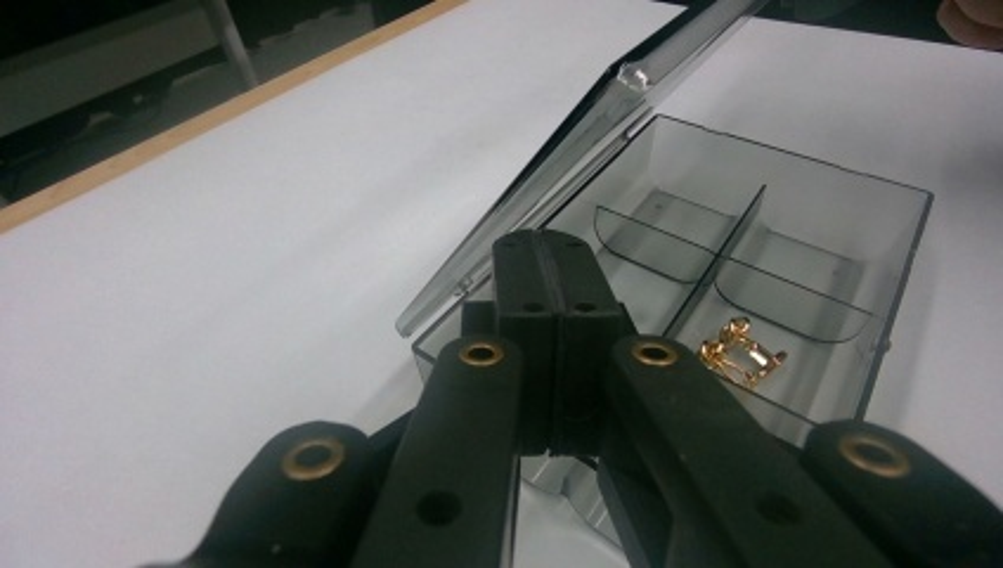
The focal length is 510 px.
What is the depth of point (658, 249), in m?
0.233
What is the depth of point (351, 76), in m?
0.415
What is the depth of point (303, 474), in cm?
5.9
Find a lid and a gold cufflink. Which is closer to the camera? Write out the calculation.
Lid: pixel (642, 76), depth ≈ 11.0 cm
Gold cufflink: pixel (736, 346), depth ≈ 21.0 cm
Depths: 11.0 < 21.0
Answer: lid
